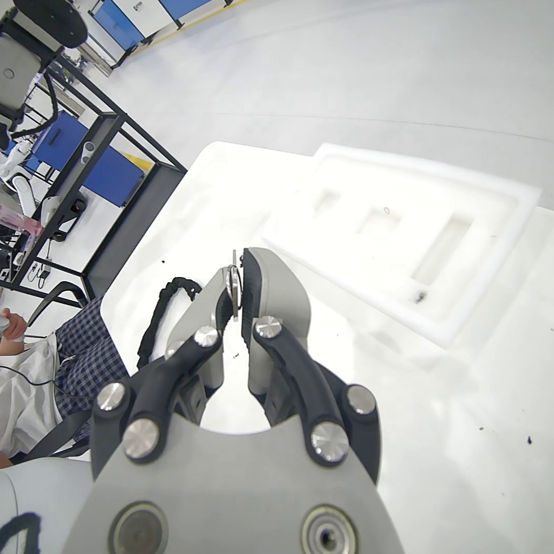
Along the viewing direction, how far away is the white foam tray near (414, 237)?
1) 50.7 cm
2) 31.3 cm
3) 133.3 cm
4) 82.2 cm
2)
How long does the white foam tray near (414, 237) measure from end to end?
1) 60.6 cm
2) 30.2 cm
2)
